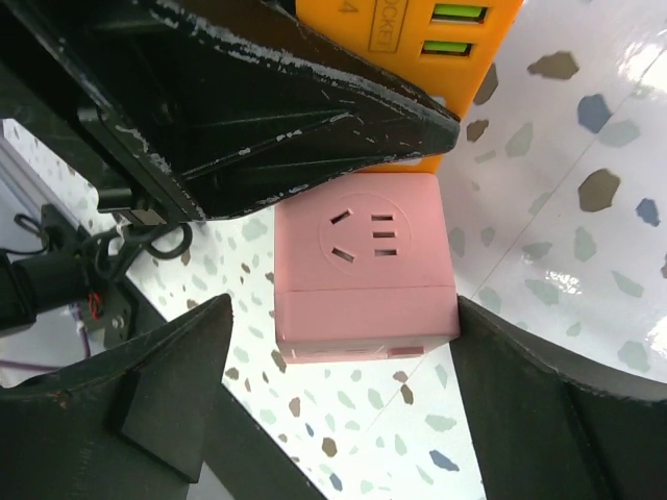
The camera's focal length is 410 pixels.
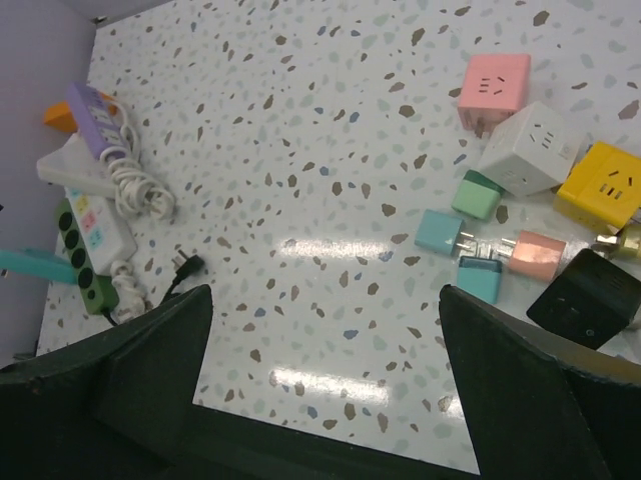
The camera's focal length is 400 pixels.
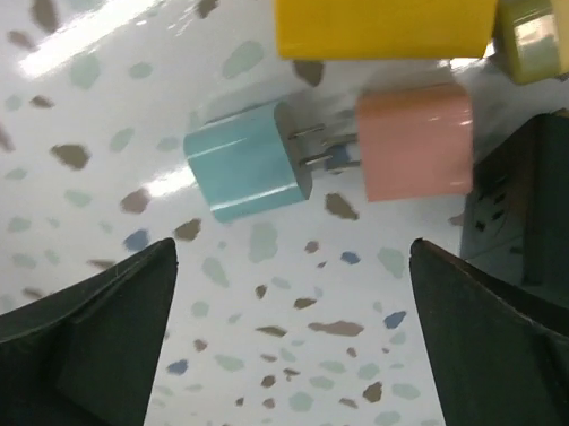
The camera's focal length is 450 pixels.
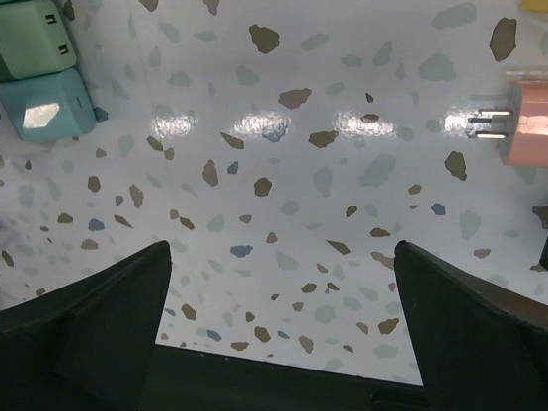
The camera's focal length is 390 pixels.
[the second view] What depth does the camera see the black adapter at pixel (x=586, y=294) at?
The black adapter at pixel (x=586, y=294) sits about 312 mm away.

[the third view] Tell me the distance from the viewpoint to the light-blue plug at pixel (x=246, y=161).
It's roughly 179 mm from the lens.

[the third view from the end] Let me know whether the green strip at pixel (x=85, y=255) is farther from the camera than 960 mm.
No

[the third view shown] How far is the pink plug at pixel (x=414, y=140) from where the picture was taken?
Its depth is about 164 mm.

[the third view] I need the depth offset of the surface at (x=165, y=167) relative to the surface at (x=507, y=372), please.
Roughly 138 mm.

